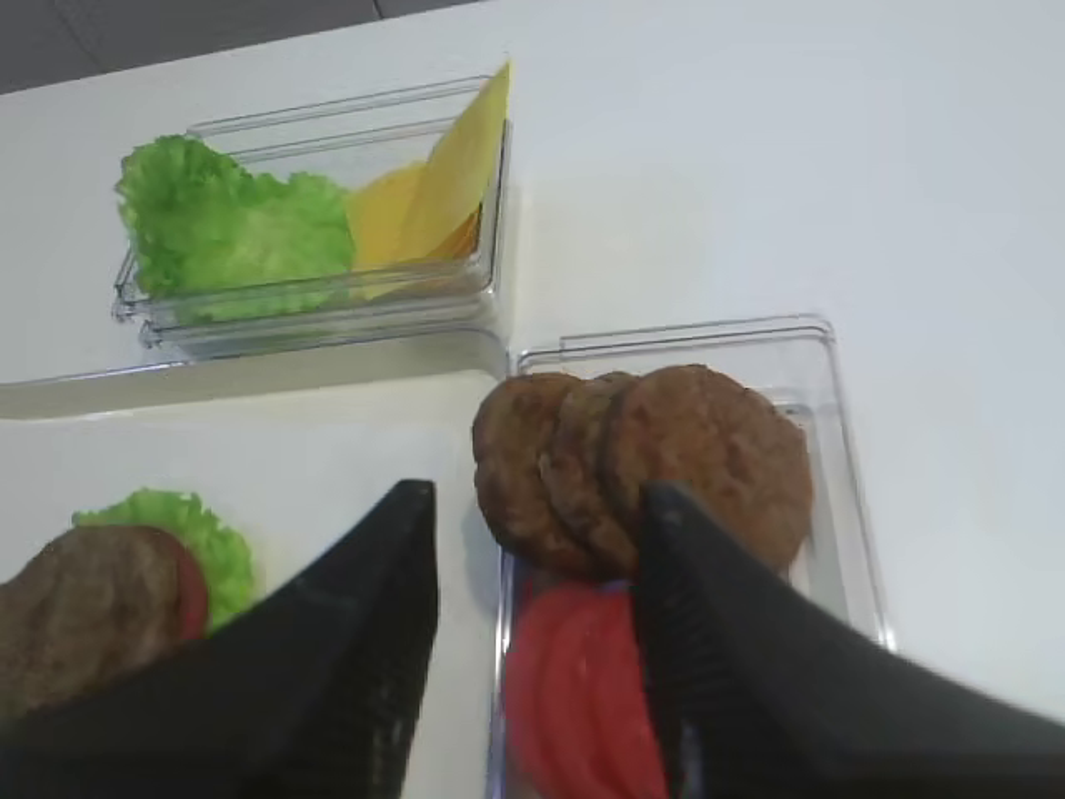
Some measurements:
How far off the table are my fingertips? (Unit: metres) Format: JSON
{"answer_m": 0.220}
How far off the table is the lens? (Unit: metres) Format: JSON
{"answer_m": 0.332}
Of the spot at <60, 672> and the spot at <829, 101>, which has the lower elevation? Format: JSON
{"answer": "spot at <829, 101>"}
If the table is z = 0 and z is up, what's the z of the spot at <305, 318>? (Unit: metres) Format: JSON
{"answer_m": 0.041}
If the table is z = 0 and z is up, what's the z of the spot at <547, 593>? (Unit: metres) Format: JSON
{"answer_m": 0.041}
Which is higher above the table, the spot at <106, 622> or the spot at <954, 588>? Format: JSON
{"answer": "spot at <106, 622>"}
